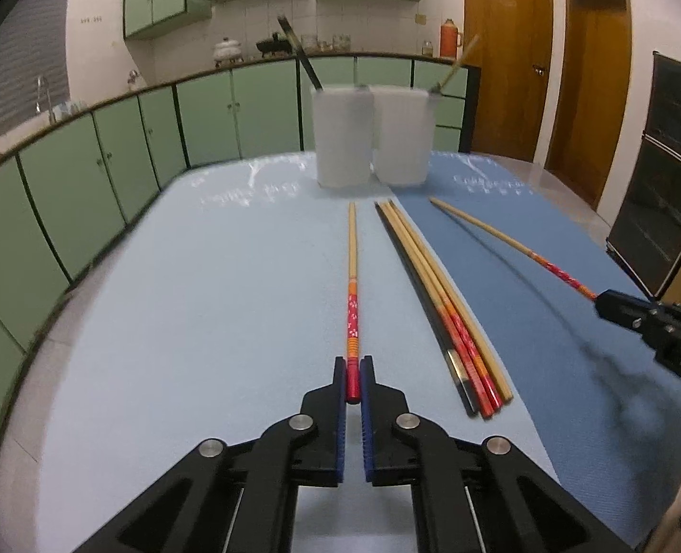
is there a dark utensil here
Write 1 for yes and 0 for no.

1

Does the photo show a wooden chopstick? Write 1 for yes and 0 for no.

1

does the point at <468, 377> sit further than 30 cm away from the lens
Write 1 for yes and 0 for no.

0

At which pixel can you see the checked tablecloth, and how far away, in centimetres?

The camera can't see the checked tablecloth from here.

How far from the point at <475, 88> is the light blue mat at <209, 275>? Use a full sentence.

The vector from the light blue mat at <209, 275> to the point at <475, 88> has a length of 207.2 cm.

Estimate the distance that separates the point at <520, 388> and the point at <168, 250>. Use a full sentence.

The point at <520, 388> and the point at <168, 250> sit about 32.1 cm from each other.

